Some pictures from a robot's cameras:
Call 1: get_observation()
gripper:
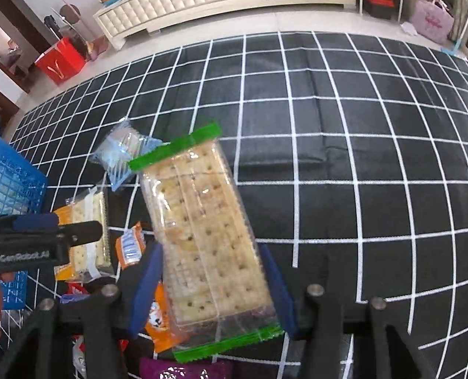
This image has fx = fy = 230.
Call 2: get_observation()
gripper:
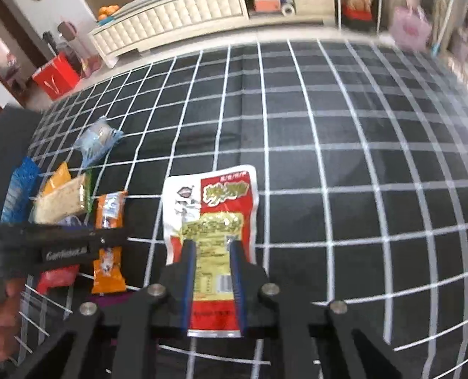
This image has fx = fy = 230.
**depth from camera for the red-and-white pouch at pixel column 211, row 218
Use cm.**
18.1

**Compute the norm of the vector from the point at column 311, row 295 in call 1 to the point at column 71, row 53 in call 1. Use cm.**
214.5

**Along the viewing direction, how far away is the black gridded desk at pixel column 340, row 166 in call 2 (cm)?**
19.3

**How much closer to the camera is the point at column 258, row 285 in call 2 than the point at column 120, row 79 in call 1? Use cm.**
22.6

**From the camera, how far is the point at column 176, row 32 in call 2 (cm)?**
122.4

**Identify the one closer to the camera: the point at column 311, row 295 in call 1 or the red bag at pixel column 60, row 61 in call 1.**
point at column 311, row 295 in call 1

